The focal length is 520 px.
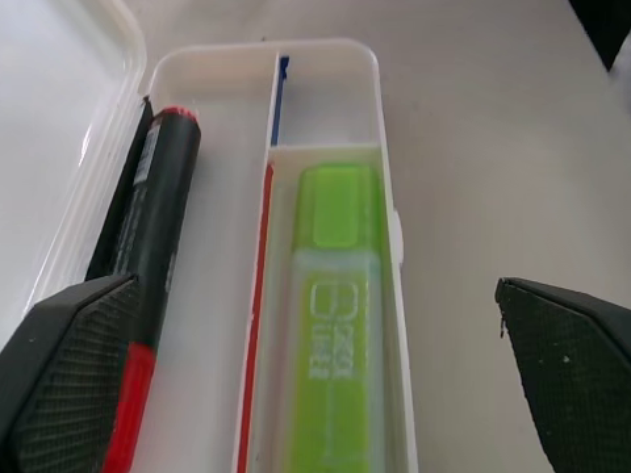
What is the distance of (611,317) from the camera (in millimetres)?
75

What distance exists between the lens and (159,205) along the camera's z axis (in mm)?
158

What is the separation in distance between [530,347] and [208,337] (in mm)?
85

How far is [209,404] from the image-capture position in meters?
0.13

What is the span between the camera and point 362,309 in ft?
0.45

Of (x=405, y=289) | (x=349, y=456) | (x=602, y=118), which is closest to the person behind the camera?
(x=349, y=456)

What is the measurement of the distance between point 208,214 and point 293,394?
74mm

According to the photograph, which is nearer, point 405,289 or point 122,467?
point 122,467

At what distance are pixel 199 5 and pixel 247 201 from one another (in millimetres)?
148

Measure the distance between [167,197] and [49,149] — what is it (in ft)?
0.13

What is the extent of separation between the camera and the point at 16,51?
0.15 metres

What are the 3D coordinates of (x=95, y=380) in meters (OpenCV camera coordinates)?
(-0.033, 0.021, 0.074)

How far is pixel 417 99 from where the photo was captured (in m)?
0.21

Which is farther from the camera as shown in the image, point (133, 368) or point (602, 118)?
point (602, 118)

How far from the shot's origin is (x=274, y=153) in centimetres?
17.5

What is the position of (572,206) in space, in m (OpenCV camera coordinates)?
(0.081, -0.009, 0.167)

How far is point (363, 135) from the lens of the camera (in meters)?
0.19

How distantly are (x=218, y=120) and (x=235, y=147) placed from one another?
0.02 metres

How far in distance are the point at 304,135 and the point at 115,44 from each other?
81 mm

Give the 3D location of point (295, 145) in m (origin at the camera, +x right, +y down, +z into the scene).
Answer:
(-0.008, -0.033, 0.191)

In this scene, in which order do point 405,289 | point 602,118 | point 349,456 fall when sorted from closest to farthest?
point 349,456
point 405,289
point 602,118

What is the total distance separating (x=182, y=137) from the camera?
7.01 inches

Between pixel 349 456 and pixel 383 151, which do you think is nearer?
pixel 349 456
